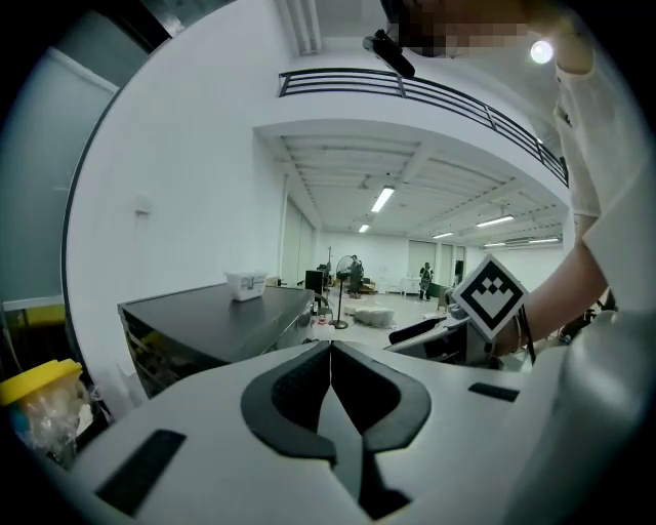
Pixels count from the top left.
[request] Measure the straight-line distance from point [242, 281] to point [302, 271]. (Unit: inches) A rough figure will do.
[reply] 176 in
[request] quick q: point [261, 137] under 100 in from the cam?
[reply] Yes
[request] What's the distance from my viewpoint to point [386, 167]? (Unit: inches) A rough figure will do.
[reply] 90 in
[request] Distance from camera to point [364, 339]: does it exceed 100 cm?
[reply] Yes
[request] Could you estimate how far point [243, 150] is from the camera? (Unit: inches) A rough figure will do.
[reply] 48 in
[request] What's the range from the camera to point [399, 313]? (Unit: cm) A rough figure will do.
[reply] 381 cm
